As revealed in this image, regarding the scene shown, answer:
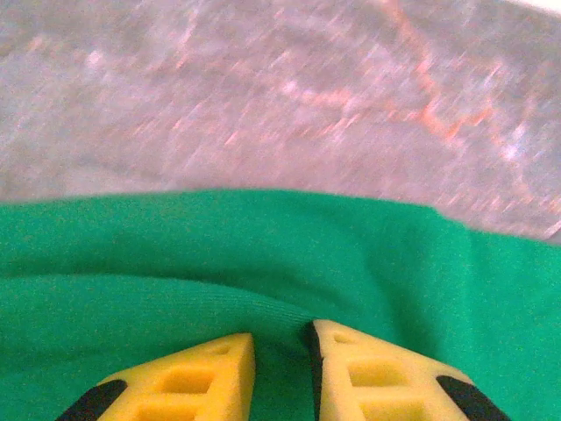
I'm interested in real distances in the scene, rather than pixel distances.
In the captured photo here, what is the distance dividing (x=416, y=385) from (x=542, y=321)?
2.89 inches

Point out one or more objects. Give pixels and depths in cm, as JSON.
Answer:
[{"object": "green cloth", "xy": [263, 254], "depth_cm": 8.9}]

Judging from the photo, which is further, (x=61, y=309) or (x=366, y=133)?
(x=366, y=133)

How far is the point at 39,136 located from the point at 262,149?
0.194 feet

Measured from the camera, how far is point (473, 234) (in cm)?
10.7

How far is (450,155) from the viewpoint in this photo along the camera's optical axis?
0.358ft

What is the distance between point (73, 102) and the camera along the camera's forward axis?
92 millimetres

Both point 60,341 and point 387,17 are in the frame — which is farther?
point 387,17

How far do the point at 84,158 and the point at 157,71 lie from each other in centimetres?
3.1

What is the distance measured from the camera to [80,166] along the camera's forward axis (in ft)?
0.298

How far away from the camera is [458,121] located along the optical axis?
11.1 cm

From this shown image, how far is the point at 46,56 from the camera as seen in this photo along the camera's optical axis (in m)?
0.091

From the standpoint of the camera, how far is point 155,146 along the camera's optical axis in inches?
3.72

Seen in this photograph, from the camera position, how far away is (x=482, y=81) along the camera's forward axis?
0.371ft

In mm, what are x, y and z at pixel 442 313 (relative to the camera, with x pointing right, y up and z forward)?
(46, -29, 96)

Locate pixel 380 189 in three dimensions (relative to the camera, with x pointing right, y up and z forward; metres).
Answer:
(0.032, 0.006, 0.104)

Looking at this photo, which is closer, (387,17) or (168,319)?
(168,319)

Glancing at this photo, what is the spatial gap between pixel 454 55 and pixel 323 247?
7.8cm
